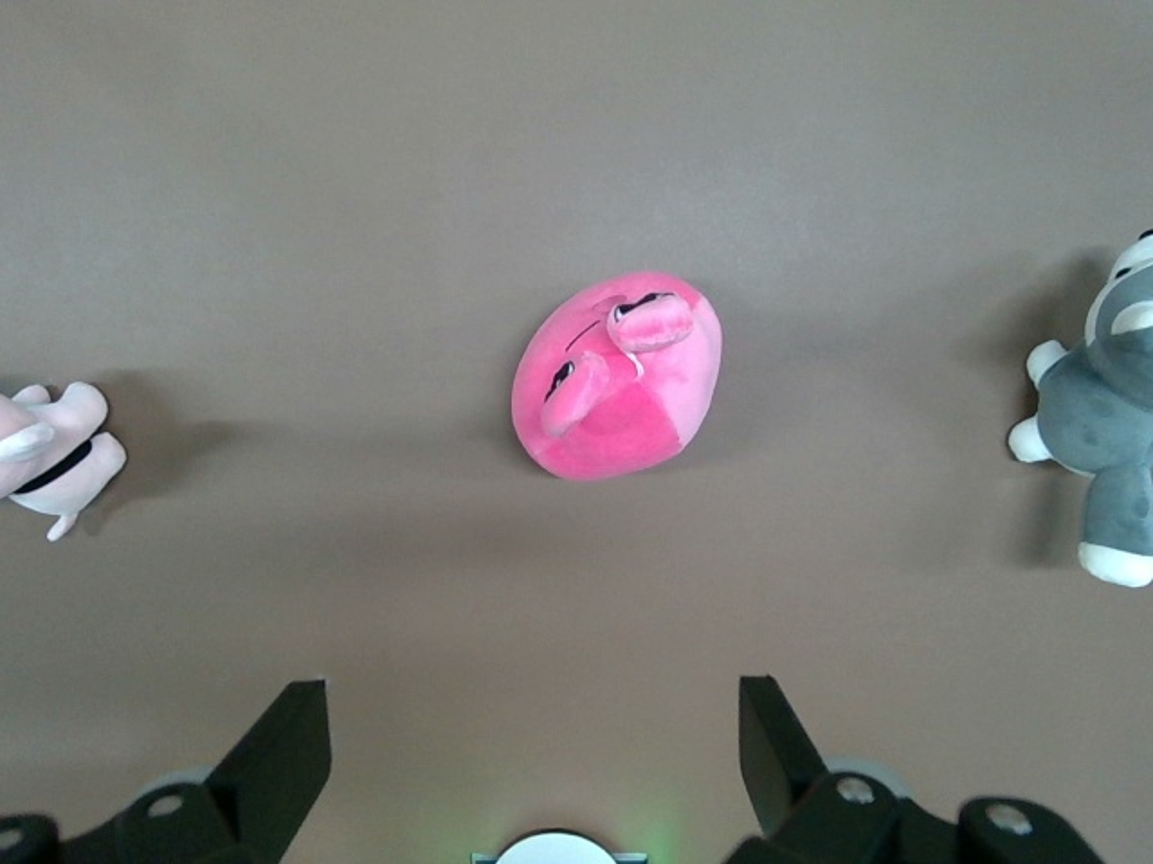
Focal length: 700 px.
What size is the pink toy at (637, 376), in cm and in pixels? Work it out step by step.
True size: about 16.2 cm
Opposite edges: (516, 376), (717, 376)
Size in the image = 717 - 516 = 201 px
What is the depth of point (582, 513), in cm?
66.6
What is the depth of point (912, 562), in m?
0.667
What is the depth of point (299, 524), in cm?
67.5
